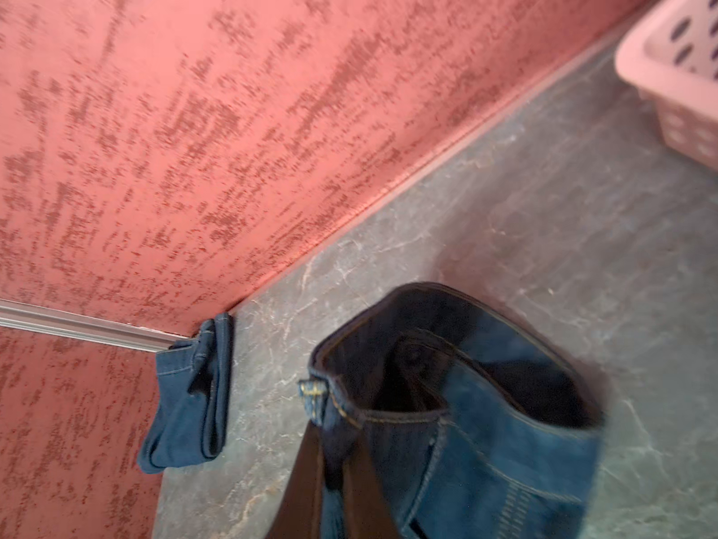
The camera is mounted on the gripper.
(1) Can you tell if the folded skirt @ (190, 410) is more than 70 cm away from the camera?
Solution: Nope
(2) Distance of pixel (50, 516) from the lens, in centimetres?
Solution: Looks like 45.4 cm.
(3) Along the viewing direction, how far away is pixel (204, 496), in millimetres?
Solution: Somewhere near 427 mm.
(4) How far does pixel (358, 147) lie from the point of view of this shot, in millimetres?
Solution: The camera is 322 mm from pixel (358, 147).
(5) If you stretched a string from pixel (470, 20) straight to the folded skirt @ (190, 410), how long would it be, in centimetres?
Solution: That's roughly 55.5 cm.
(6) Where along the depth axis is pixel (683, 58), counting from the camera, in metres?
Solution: Maybe 0.165 m.
